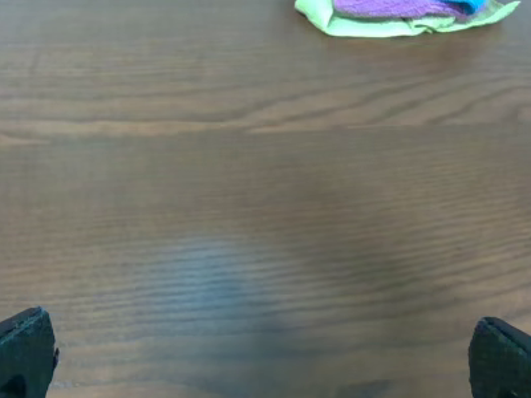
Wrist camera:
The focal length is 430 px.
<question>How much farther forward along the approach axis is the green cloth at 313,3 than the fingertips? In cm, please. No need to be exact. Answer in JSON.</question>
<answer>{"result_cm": 37}</answer>
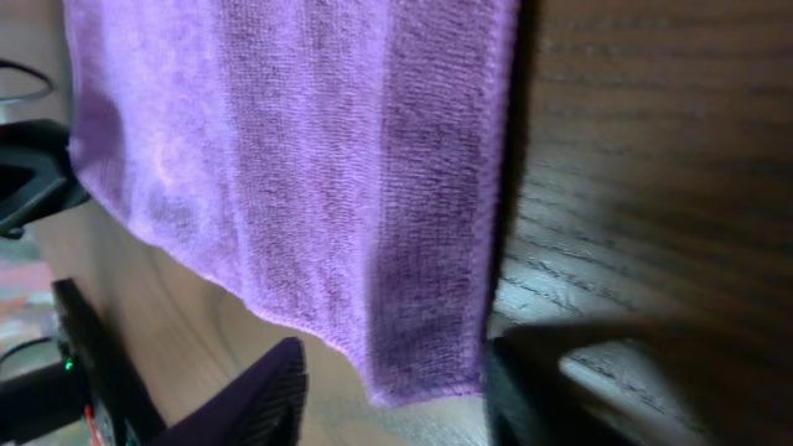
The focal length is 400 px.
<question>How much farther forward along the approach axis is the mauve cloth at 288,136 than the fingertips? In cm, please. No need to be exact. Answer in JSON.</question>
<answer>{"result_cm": 6}</answer>
